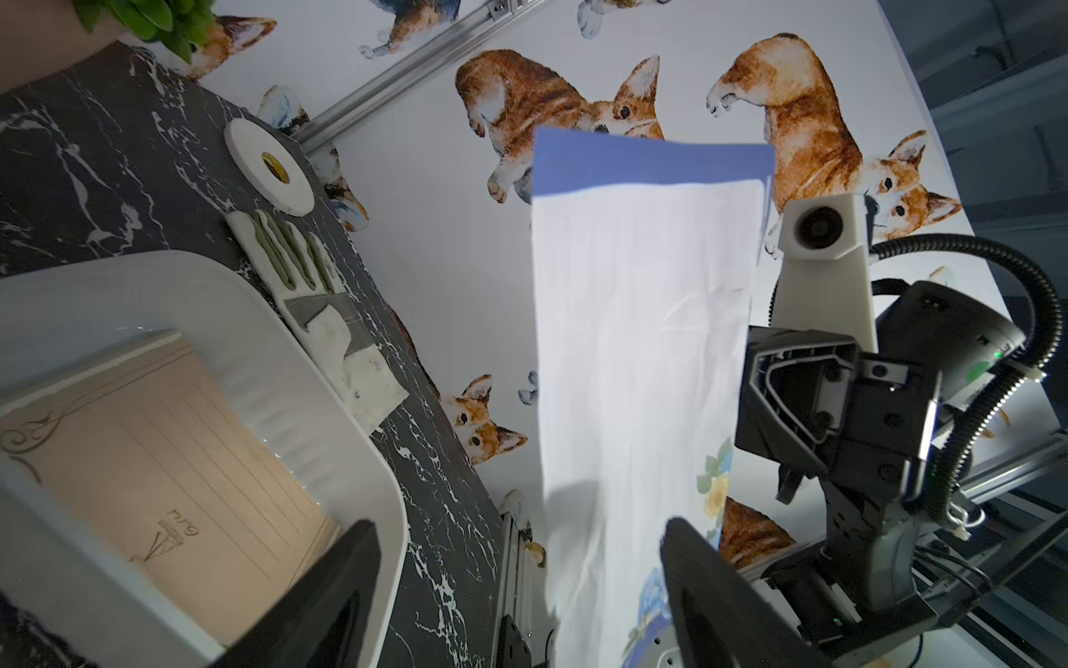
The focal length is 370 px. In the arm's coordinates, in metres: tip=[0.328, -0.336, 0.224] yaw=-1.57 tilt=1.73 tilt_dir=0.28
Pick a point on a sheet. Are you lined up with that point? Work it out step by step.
Sheet: pixel (636, 348)
Going straight down, the gripper lands: below the image
Gap right in the image ≈ -0.021 m
Gap up in the image ≈ 0.017 m
Image right, in the arm's axes = (cos(yaw), sin(yaw)) = (cos(-1.57), sin(-1.57)) = (0.001, -1.000)
Image up, in the arm's axes = (-sin(yaw), cos(yaw)) = (1.000, 0.001)
Move = gap right · image right + gap up · image up = -0.021 · (0.001, -1.000) + 0.017 · (1.000, 0.001) = (0.017, 0.021) m
New position = tip + move = (0.328, -0.336) + (0.017, 0.021) = (0.345, -0.315) m
Length of the move = √(0.017² + 0.021²) = 0.027 m
Lined up (within 0.02 m)? 0.027 ≥ 0.02, so no
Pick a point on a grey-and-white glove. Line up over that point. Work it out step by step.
Grey-and-white glove: pixel (312, 299)
Going straight down, the gripper lands: below the image
Gap right in the image ≈ -0.143 m
Gap up in the image ≈ 0.344 m
Image right, in the arm's axes = (cos(yaw), sin(yaw)) = (cos(-1.57), sin(-1.57)) = (0.001, -1.000)
Image up, in the arm's axes = (-sin(yaw), cos(yaw)) = (1.000, 0.001)
Move = gap right · image right + gap up · image up = -0.143 · (0.001, -1.000) + 0.344 · (1.000, 0.001) = (0.344, 0.143) m
New position = tip + move = (0.328, -0.336) + (0.344, 0.143) = (0.672, -0.193) m
Length of the move = √(0.344² + 0.143²) = 0.373 m
Lined up to begin with (within 0.02 m)? 0.373 ≥ 0.02, so no
